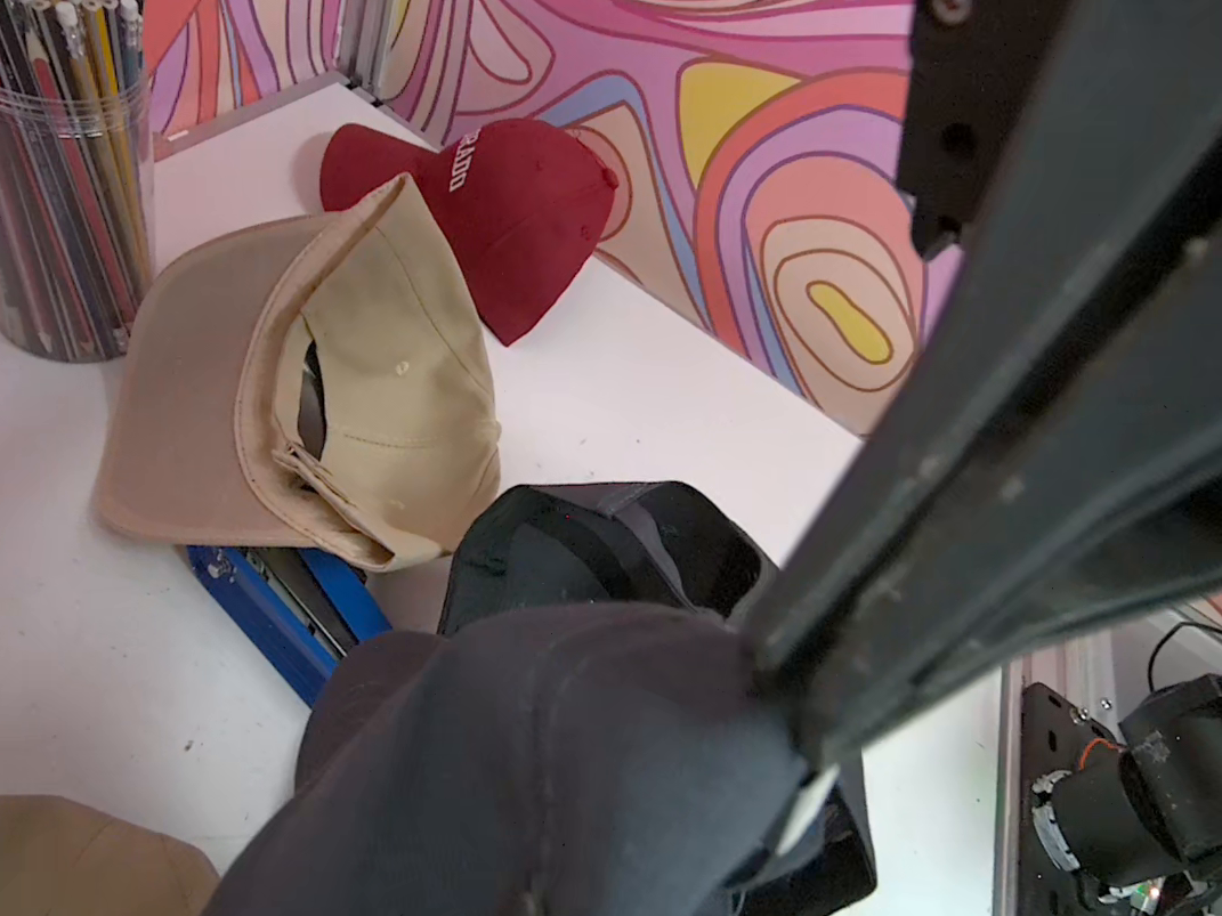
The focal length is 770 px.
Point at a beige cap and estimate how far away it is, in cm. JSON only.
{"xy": [346, 281], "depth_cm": 41.9}
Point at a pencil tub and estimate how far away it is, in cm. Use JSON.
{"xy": [57, 157], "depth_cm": 34.8}
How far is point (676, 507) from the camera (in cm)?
34.2
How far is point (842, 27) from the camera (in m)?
0.565
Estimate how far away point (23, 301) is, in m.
0.404
